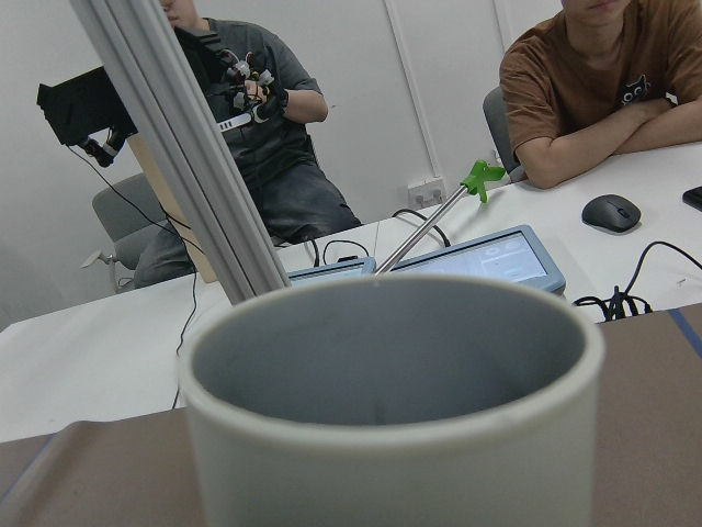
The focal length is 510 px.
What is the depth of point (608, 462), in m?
0.400
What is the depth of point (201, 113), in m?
0.455
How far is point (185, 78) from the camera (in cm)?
44.0
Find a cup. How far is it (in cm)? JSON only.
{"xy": [406, 400], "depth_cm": 14.6}
